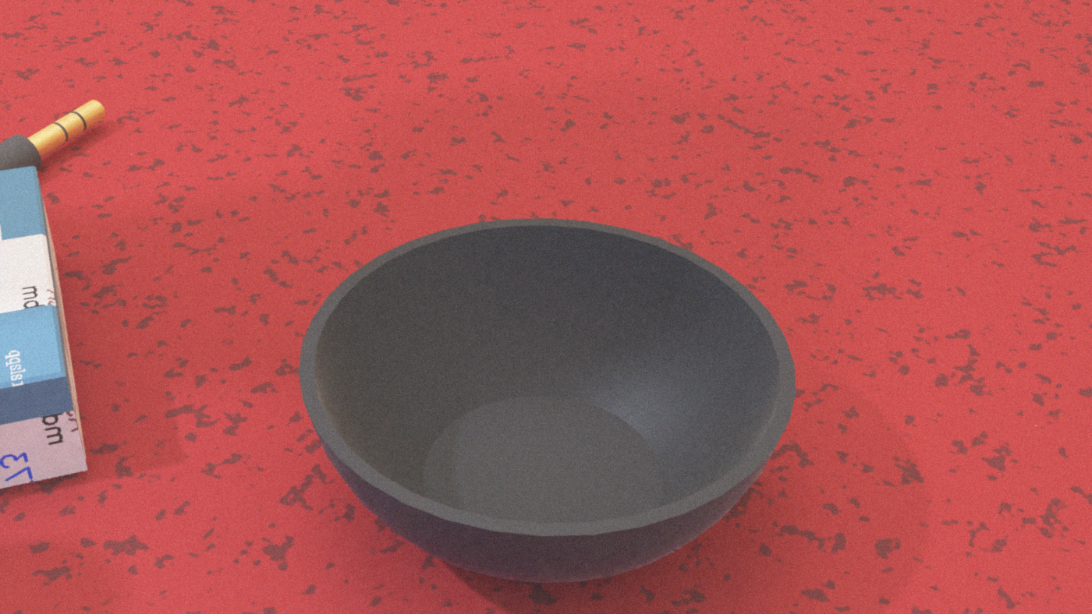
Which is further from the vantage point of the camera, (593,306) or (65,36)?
(65,36)

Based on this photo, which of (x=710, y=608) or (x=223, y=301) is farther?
(x=223, y=301)

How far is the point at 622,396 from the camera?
1.026 ft

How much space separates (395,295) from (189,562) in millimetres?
71

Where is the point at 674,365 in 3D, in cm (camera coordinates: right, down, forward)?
(2.9, 1.3, 30.8)

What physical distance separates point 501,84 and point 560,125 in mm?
32

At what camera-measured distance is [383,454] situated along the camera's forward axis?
0.946 feet

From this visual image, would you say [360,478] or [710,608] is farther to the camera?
[710,608]

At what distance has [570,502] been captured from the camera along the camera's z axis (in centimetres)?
28.9

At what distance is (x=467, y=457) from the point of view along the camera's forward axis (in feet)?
0.981

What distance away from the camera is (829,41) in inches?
18.76

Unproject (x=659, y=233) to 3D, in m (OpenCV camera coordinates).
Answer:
(0.031, -0.020, 0.378)

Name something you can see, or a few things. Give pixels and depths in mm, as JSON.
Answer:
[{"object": "bowl", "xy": [546, 395], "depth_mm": 316}]

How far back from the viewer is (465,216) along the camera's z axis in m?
0.382

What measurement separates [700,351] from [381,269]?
7.2 centimetres

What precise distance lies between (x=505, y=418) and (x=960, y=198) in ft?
0.546

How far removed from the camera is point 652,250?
308 mm

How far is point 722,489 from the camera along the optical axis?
24.7cm
